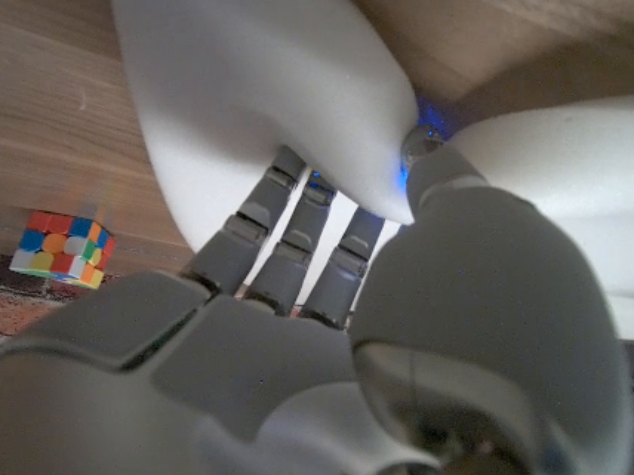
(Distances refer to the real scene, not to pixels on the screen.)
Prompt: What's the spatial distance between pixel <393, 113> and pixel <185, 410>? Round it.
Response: about 9 cm

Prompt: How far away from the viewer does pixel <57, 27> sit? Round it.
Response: about 10 cm

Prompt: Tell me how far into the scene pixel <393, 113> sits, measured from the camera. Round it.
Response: about 10 cm

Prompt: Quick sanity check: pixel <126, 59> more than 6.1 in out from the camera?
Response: no

